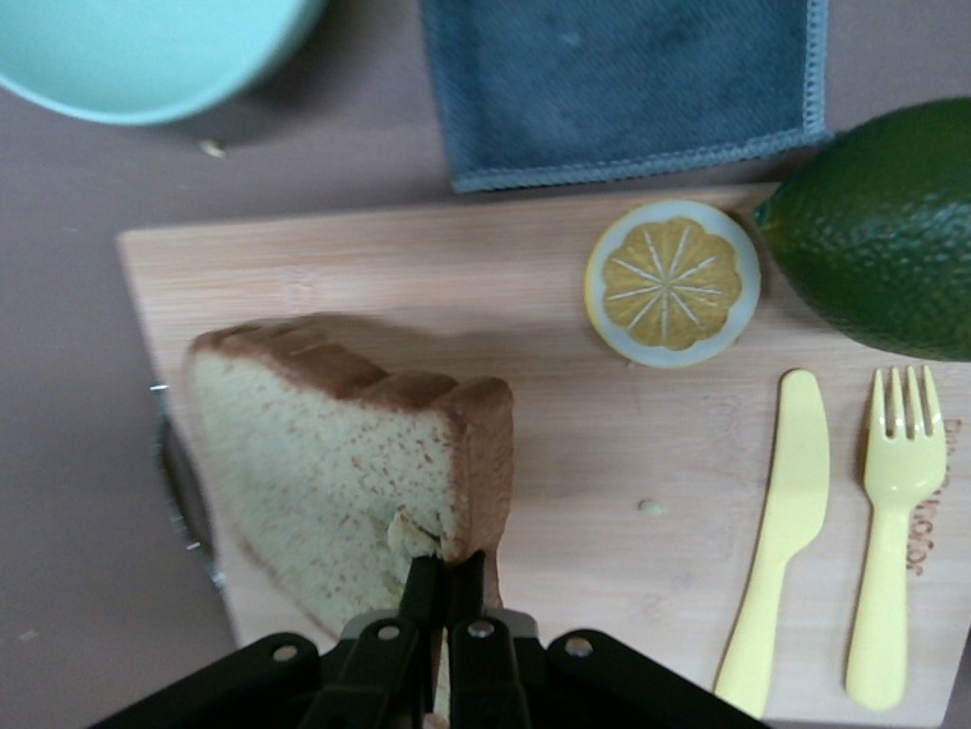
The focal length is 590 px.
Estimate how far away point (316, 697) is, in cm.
9.0
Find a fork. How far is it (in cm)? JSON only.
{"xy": [905, 451], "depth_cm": 20.6}
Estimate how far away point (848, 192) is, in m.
0.142
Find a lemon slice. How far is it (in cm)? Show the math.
Position in the image: (672, 281)
Endpoints: (584, 283), (759, 283)
Apparent span = 759 - 584 = 175 px
Actual span ≈ 5.8 cm
Distance = focal length · actual span / apparent span = 590 · 5.8 / 175 = 19.6 cm
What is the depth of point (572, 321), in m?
0.212
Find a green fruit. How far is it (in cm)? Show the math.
Position in the image: (865, 228)
Endpoints: (862, 125), (862, 342)
Apparent span = 342 - 125 = 217 px
Actual span ≈ 5.6 cm
Distance = focal length · actual span / apparent span = 590 · 5.6 / 217 = 15.2 cm
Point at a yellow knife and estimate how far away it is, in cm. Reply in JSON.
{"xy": [797, 497], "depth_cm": 22.5}
